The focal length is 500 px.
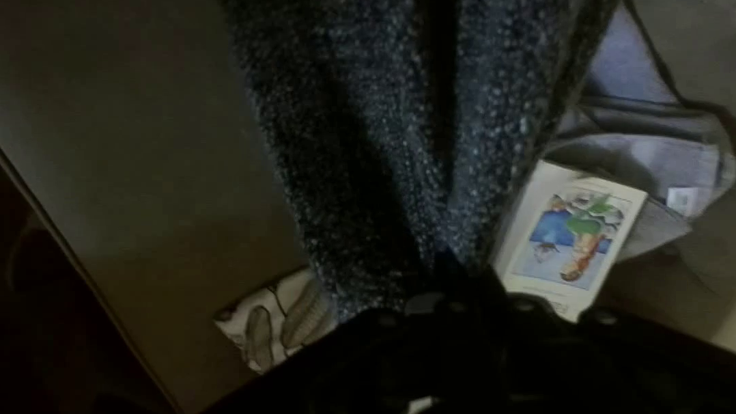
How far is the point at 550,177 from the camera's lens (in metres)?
0.533

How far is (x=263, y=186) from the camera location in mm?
530

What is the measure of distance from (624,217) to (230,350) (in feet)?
1.647

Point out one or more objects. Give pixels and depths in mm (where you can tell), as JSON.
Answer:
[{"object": "blanket", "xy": [398, 125]}, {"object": "book", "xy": [571, 236], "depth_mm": 561}]

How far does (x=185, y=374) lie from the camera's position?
2.033 feet

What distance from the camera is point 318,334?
2.032ft

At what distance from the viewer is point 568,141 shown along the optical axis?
0.565 m

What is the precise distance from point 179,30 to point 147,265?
23.7 centimetres

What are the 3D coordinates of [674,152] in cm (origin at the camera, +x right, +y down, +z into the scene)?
(33.9, -6.1, 55.3)

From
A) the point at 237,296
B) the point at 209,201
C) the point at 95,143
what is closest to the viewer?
the point at 95,143

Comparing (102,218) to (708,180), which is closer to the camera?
(102,218)

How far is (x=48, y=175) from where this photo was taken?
1.361ft

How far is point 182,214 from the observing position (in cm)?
49.7

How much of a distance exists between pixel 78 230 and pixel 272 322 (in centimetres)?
24.7

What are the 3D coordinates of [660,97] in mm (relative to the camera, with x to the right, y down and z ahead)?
(341, -128, 585)

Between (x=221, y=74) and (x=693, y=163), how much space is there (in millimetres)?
505

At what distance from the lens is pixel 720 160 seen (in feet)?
1.854

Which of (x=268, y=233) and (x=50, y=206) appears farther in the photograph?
(x=268, y=233)
